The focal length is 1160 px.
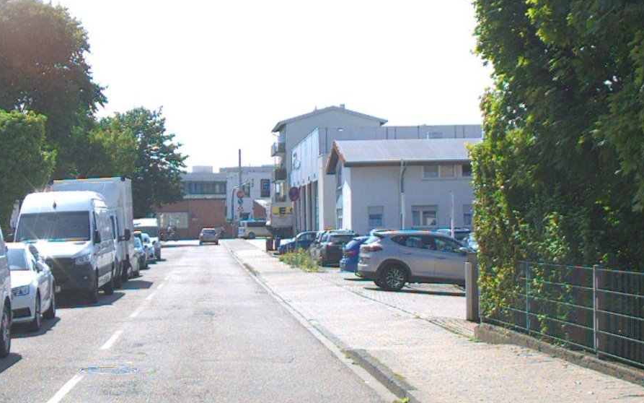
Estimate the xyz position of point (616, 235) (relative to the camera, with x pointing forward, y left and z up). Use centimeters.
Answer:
(1389, -341, -39)

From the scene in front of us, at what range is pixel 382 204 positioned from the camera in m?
72.2

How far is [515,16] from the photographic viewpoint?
14127 millimetres

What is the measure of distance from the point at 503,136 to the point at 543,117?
4.52 feet

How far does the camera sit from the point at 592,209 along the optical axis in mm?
13696

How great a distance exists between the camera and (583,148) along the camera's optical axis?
12.9 metres

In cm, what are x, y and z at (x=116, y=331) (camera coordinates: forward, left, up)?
(1870, 335, -201)

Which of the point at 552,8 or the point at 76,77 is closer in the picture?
the point at 552,8

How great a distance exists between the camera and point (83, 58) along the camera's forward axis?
171 feet

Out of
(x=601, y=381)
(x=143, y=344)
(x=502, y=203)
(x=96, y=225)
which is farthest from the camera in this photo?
(x=96, y=225)

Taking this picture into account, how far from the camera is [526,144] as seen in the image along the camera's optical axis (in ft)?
49.5

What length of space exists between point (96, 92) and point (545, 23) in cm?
4137

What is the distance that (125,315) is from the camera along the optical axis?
2269 centimetres

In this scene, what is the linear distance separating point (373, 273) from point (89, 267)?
970cm

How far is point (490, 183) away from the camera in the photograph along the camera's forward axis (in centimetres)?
1609

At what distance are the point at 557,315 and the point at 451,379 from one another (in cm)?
254

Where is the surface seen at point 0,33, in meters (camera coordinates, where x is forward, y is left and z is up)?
(48.74, 13.63, 6.79)

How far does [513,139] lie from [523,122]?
226cm

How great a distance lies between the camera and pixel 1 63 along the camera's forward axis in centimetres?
4771

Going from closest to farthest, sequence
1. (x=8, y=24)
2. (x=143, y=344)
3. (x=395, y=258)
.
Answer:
(x=143, y=344) < (x=395, y=258) < (x=8, y=24)

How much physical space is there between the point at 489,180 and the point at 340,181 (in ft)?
205

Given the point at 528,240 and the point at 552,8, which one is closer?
the point at 552,8

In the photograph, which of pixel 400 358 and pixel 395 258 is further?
pixel 395 258
